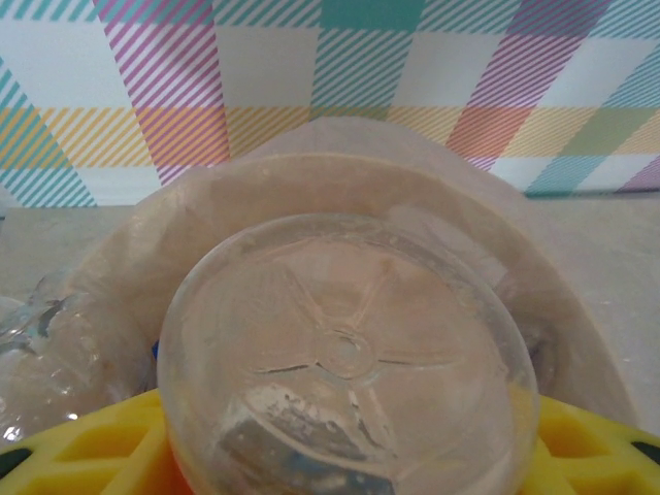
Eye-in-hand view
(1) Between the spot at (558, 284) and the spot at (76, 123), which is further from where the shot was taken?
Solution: spot at (76, 123)
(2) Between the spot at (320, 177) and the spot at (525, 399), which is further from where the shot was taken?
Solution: spot at (320, 177)
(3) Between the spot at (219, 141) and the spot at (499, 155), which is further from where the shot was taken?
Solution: spot at (499, 155)
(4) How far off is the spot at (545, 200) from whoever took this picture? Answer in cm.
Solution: 62.4
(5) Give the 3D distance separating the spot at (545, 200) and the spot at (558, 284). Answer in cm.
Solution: 48.6
